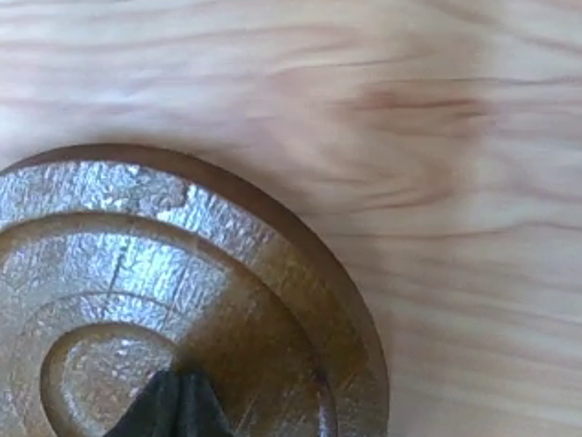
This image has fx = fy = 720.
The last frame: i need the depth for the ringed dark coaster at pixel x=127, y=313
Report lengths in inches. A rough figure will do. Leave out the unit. 5
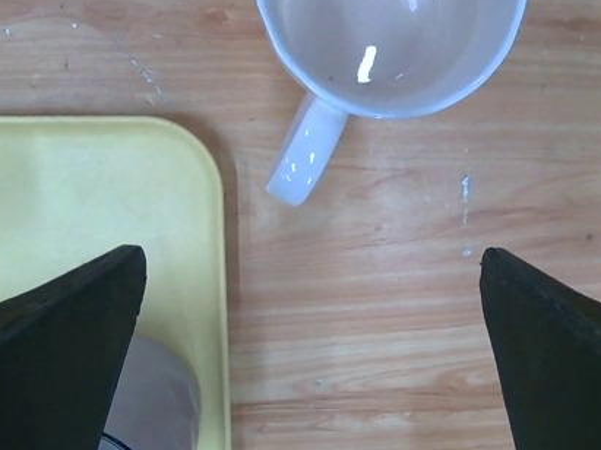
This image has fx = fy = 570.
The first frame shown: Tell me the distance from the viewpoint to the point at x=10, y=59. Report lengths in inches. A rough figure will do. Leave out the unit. 5
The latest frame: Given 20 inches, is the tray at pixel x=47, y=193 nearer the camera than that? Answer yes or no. Yes.
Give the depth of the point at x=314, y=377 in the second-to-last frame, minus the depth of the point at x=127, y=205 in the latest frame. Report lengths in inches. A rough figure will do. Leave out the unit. -5
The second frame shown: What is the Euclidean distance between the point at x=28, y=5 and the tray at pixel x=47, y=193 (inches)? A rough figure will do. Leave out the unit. 3
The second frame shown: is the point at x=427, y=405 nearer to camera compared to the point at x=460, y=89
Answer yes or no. No.
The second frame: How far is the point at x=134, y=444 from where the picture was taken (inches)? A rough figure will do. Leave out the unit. 8
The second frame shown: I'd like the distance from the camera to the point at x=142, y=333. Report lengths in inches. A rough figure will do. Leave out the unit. 11
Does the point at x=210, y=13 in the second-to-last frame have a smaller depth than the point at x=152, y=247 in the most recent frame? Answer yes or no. Yes.
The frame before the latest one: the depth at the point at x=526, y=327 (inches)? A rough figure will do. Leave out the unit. 5
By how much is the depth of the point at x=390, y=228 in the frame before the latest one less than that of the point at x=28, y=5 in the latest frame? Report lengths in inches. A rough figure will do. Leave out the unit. 5
